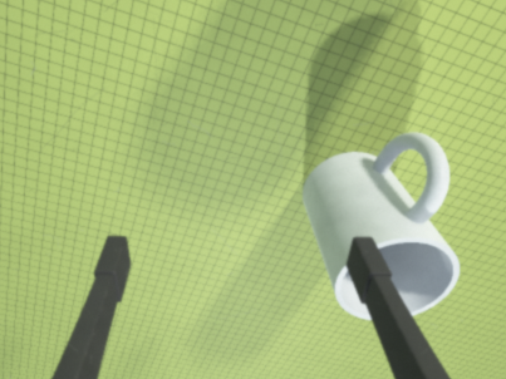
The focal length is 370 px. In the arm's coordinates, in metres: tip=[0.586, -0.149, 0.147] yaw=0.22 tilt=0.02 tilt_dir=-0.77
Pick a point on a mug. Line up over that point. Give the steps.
Mug: at (383, 215)
Going straight down, the gripper lands at: (229, 136)
Error right in the picture ≈ 0.081 m
Error up in the picture ≈ -0.013 m
Picture right, in the arm's axes = (cos(yaw), sin(yaw)) = (cos(0.22), sin(0.22)) = (0.976, 0.218)
Picture up, in the arm's axes = (-sin(yaw), cos(yaw)) = (-0.218, 0.976)
Move = error right × picture right + error up × picture up = 0.081 × (0.976, 0.218) + (-0.013) × (-0.218, 0.976) = (0.082, 0.005) m
Target = tip + move = (0.586, -0.149) + (0.082, 0.005) = (0.668, -0.144) m
Distance to move = √(0.082² + 0.005²) = 0.082 m
Lined up before the move (within 0.02 m)? 0.082 ≥ 0.02, so no
